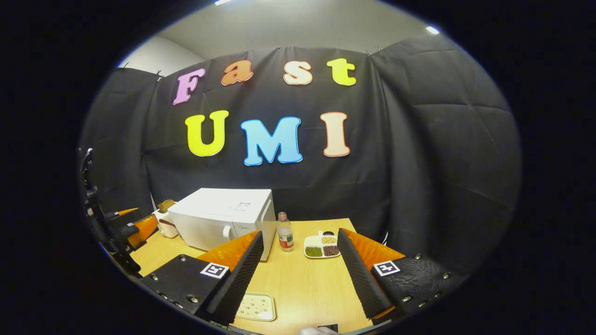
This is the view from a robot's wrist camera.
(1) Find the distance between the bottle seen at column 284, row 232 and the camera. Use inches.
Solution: 20.4 in
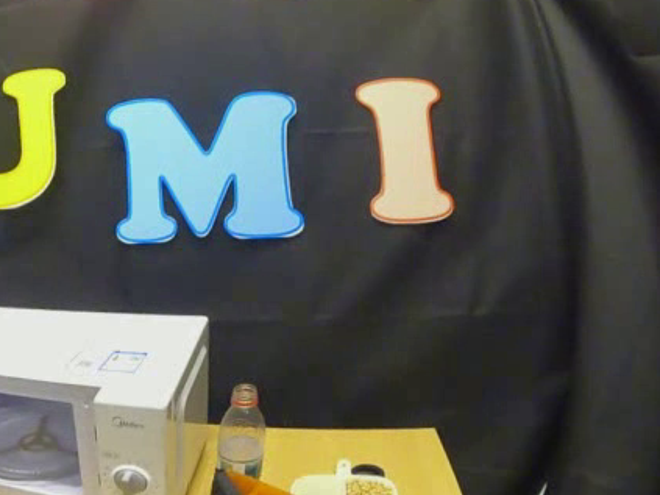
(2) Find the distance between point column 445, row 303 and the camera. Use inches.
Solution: 37.2 in
